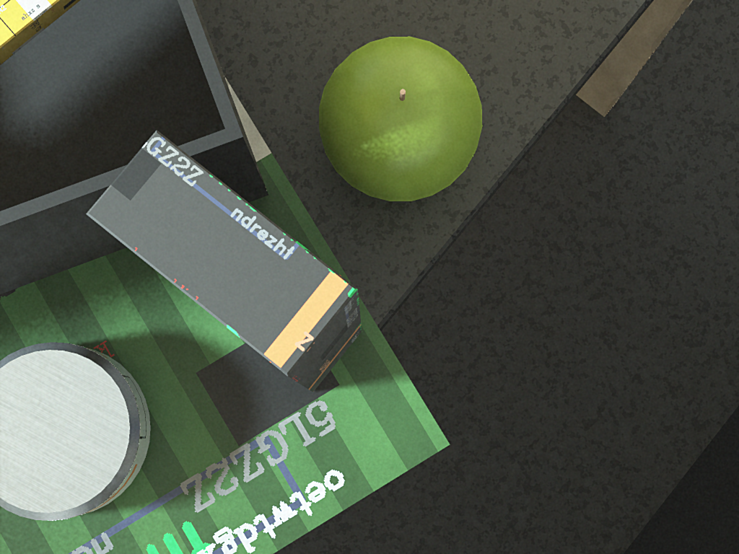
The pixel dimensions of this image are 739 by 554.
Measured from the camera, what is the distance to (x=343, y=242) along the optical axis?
59.3cm

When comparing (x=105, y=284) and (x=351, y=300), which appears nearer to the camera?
(x=351, y=300)

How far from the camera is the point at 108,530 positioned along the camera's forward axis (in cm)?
57.3

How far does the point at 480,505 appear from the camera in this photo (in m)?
1.250

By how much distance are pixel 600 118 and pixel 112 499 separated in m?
0.887

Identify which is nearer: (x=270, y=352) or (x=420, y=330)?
(x=270, y=352)

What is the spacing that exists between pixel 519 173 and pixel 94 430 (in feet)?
2.734

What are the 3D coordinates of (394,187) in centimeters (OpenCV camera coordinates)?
(1.2, -4.3, 54.3)

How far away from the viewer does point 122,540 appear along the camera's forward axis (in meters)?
0.573

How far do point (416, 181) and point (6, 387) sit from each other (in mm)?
219

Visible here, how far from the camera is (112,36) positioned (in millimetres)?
604

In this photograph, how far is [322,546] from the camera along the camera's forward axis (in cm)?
124.4

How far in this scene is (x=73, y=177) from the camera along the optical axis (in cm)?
59.4

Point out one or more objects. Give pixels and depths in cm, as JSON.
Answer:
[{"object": "can", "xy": [68, 431], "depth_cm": 54.5}]

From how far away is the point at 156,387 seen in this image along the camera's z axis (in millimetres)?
583

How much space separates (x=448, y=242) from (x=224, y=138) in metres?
0.160

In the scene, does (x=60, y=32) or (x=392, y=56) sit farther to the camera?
(x=60, y=32)

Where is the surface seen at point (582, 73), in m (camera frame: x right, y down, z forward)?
(0.113, -0.108, 0.604)
